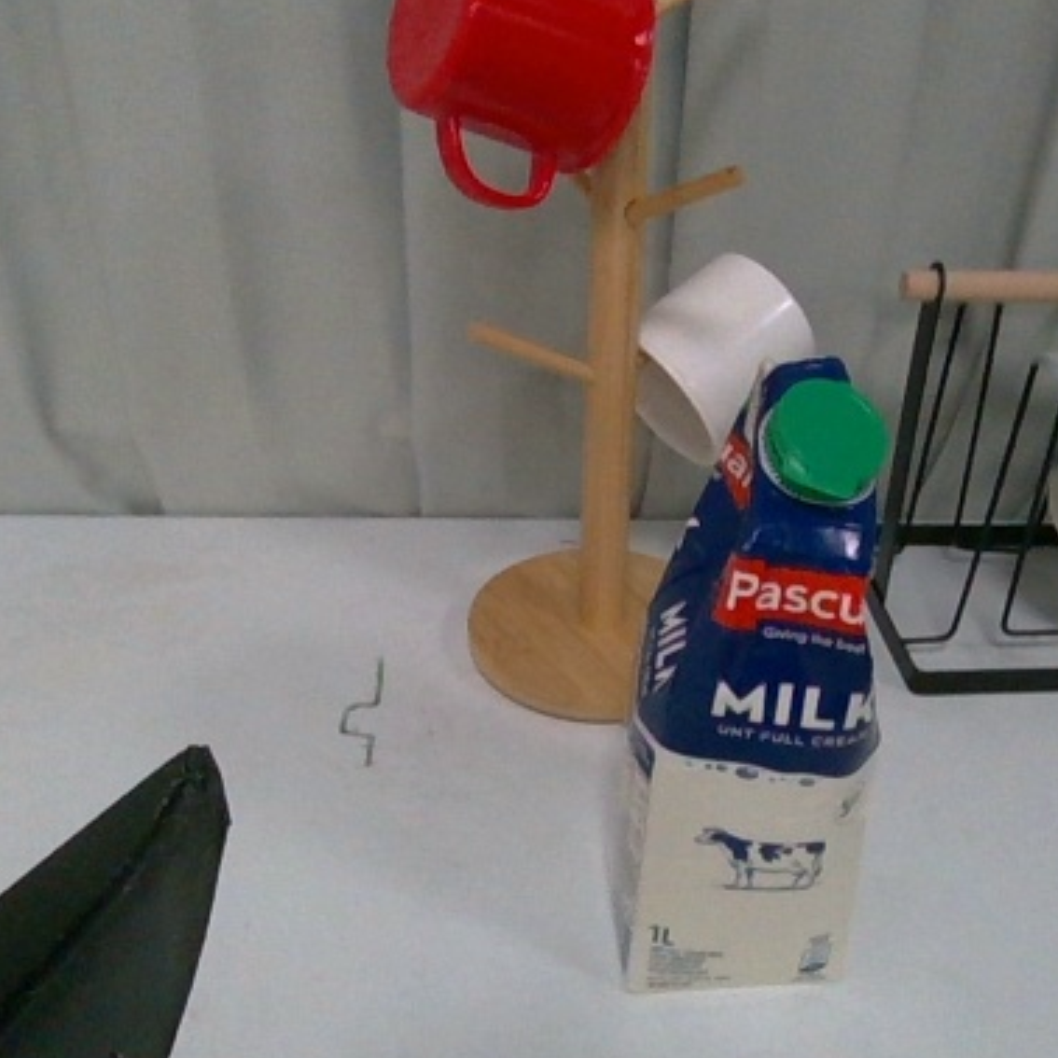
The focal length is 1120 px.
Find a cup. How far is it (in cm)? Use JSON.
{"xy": [522, 34], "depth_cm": 35.4}
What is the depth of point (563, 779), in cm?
46.2
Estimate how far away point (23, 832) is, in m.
0.432
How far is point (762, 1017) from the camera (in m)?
0.369
